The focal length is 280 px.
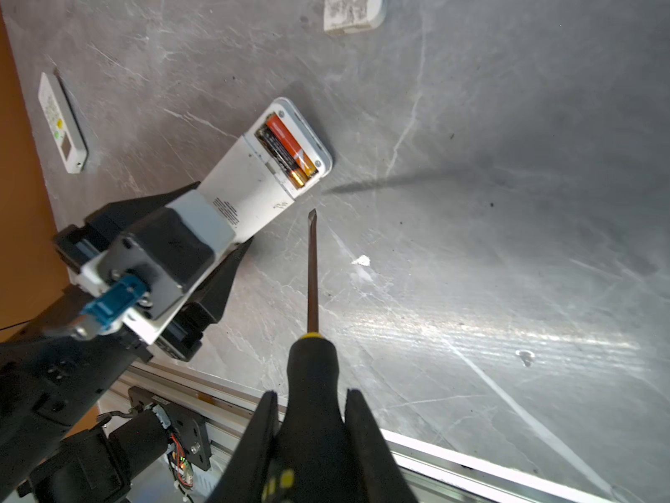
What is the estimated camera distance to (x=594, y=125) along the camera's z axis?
0.13 m

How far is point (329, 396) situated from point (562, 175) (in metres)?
0.14

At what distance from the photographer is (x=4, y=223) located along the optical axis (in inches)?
17.94

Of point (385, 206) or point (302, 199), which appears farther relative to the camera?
point (302, 199)

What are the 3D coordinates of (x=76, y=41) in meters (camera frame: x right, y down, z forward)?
(-0.344, -0.261, 0.338)

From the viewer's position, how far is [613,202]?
13.5 cm

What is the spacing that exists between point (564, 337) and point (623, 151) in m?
0.08

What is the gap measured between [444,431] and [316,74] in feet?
0.78

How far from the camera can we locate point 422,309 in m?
0.19

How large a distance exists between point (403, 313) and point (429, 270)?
0.03m

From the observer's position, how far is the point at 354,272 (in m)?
0.20

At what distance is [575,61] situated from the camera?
0.13 metres

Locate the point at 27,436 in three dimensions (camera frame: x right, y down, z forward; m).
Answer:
(-0.156, 0.088, 0.132)

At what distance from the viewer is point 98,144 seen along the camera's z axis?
359 mm

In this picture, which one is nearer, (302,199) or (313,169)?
(313,169)

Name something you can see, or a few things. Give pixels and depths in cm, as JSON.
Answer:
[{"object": "tiny white chip", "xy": [362, 260], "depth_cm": 19.9}, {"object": "screwdriver", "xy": [313, 269], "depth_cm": 14.3}, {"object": "remote control", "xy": [262, 182], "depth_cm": 19.6}]

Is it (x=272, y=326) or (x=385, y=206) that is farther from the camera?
(x=272, y=326)

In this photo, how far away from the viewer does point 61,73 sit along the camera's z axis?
37.4cm
